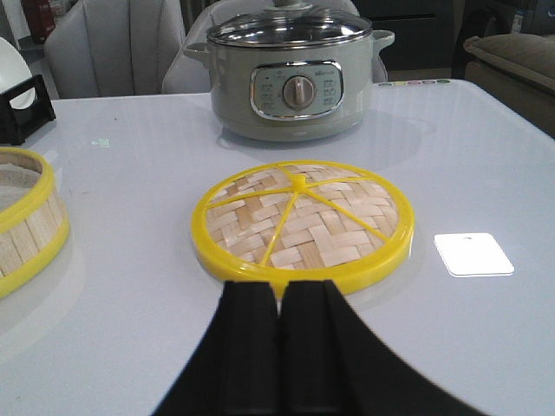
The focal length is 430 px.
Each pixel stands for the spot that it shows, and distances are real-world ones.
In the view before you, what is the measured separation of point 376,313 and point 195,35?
796mm

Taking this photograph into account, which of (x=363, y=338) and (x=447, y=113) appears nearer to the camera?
(x=363, y=338)

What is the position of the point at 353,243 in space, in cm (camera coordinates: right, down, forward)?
(6.7, 3.9, 36.5)

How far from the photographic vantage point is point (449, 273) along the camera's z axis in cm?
36.5

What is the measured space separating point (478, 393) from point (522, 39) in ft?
4.687

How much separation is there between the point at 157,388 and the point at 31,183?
0.303 m

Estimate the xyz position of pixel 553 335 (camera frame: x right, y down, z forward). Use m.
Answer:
(0.197, 0.097, 0.304)

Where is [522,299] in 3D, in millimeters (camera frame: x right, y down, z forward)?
(193, 79, 336)

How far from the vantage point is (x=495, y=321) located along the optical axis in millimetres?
319

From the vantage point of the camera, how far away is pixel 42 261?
392mm

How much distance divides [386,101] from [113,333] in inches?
23.64

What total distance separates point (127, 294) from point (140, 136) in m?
0.370

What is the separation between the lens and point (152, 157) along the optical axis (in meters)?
0.604

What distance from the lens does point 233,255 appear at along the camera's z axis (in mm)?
368

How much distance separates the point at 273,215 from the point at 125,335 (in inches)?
6.22

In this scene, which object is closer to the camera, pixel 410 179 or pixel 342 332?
pixel 342 332

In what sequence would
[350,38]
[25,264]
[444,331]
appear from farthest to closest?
[350,38] → [25,264] → [444,331]

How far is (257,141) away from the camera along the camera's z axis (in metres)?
0.635

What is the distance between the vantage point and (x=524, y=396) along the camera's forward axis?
0.871 ft

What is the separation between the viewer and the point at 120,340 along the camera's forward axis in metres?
0.320

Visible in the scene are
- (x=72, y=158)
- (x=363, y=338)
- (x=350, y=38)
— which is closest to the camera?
(x=363, y=338)

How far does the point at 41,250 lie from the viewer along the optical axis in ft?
1.292

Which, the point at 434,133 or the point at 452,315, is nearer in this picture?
the point at 452,315
